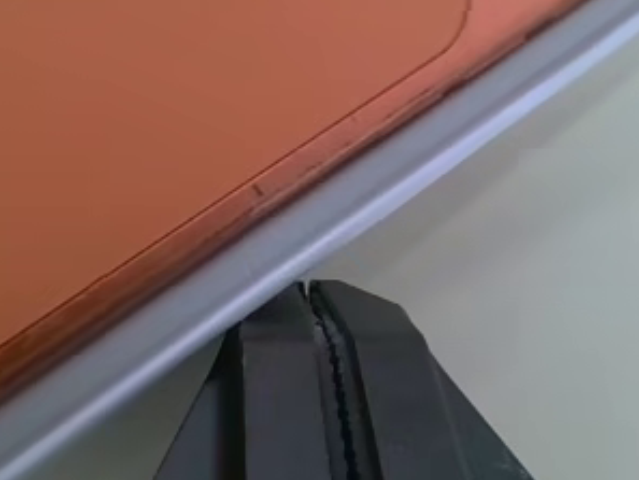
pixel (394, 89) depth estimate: 3.5 inches
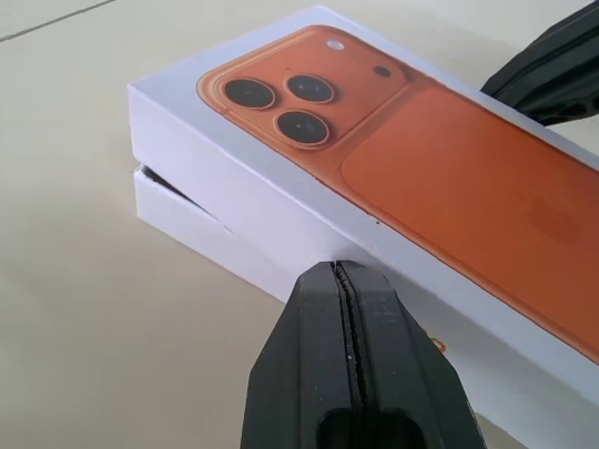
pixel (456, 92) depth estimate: 6.0 inches
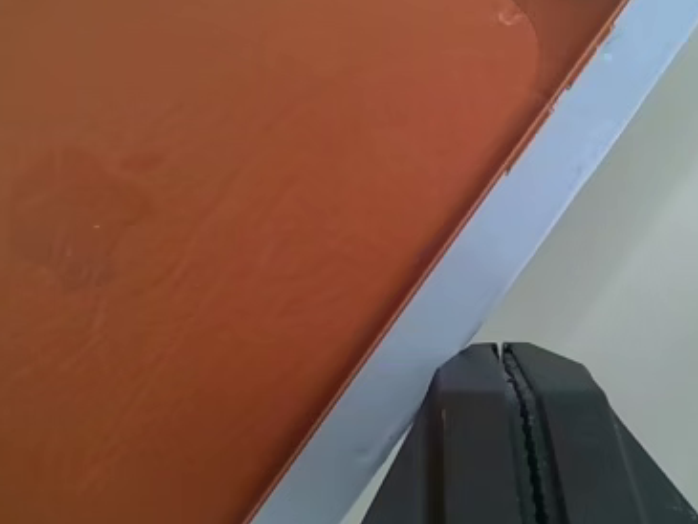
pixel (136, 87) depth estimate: 3.9 inches
